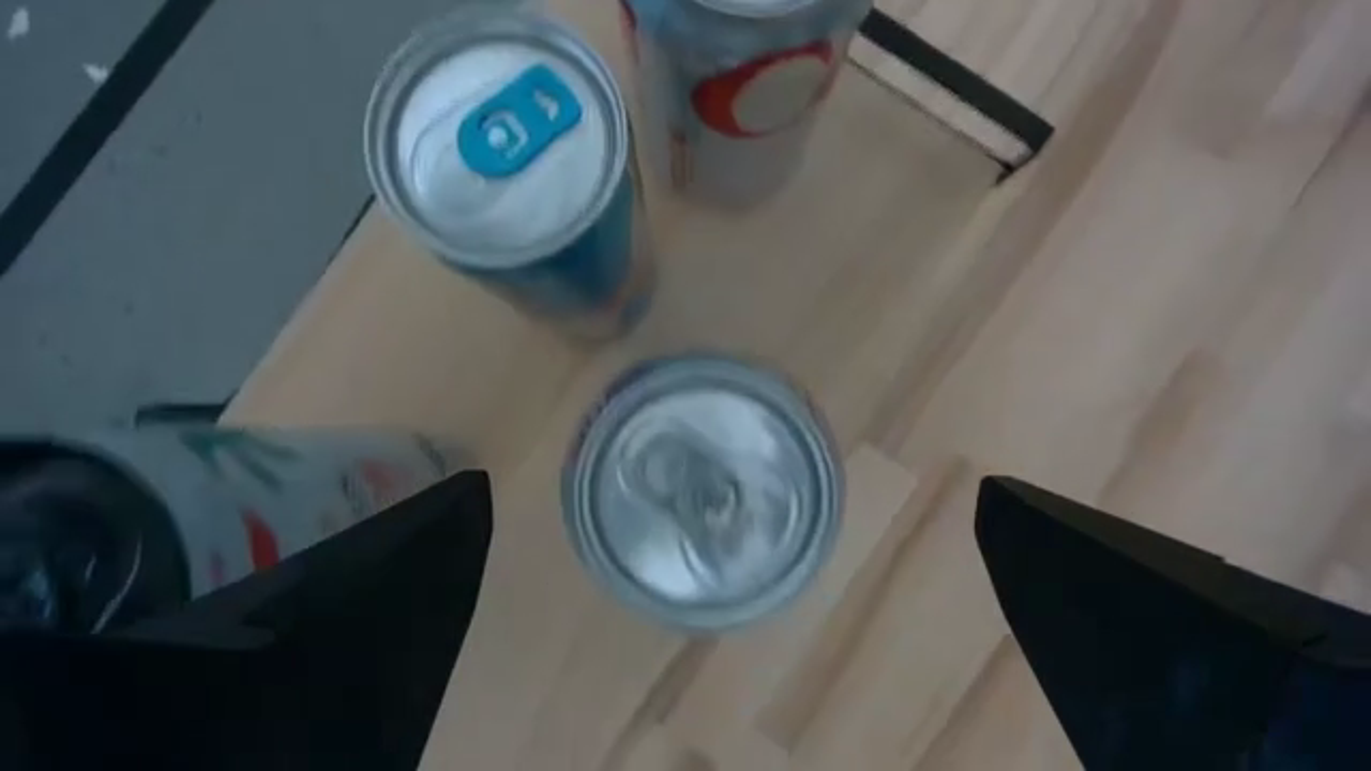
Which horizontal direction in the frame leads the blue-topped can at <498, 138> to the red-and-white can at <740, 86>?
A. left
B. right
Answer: B.
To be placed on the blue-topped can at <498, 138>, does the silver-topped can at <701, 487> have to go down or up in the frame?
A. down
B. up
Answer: B.
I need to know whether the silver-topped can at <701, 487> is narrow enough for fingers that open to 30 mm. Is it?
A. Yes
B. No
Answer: B.
